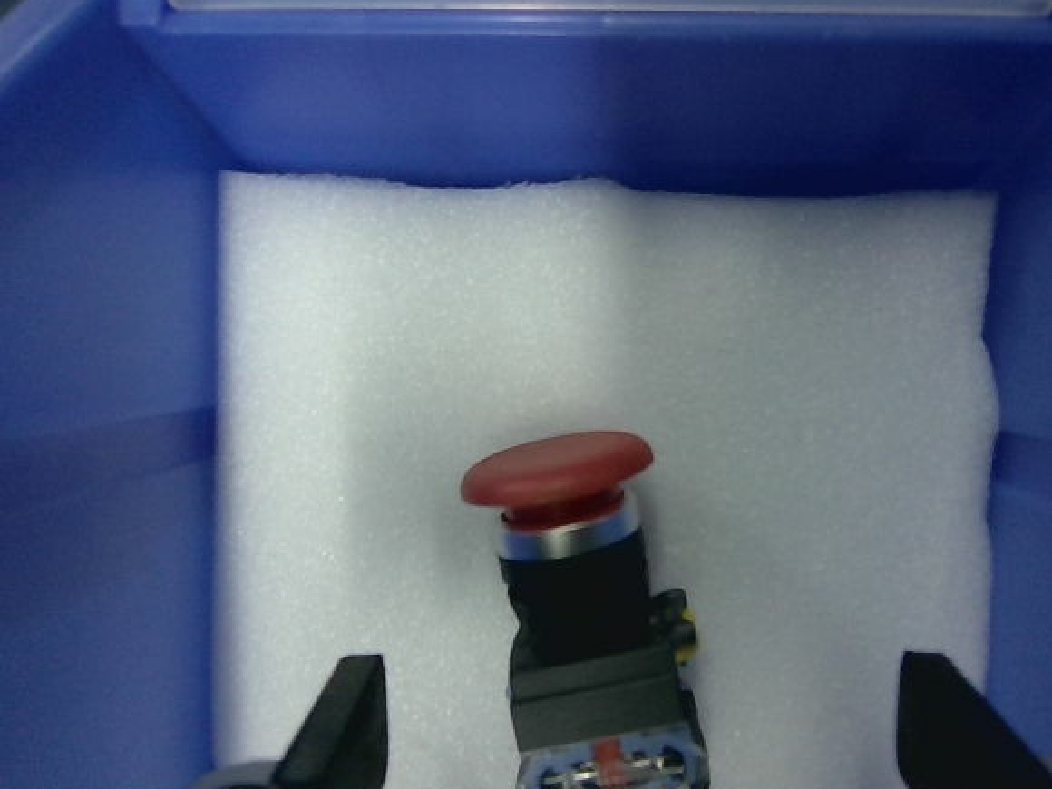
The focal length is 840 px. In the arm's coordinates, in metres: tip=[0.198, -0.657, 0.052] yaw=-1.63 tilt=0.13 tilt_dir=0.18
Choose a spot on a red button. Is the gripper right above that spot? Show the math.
Red button: pixel (563, 479)
Where the gripper would land: (650, 671)
Gap right in the image ≈ -0.015 m
Gap up in the image ≈ 0.038 m
Image right, in the arm's axes = (cos(yaw), sin(yaw)) = (cos(-1.63), sin(-1.63)) = (-0.059, -0.998)
Image up, in the arm's axes = (-sin(yaw), cos(yaw)) = (0.998, -0.059)
Move = gap right × image right + gap up × image up = -0.015 × (-0.059, -0.998) + 0.038 × (0.998, -0.059) = (0.039, 0.013) m
Target = tip + move = (0.198, -0.657) + (0.039, 0.013) = (0.237, -0.644) m
Length of the move = √(0.039² + 0.013²) = 0.041 m
Lined up (within 0.02 m)? 0.041 ≥ 0.02, so no
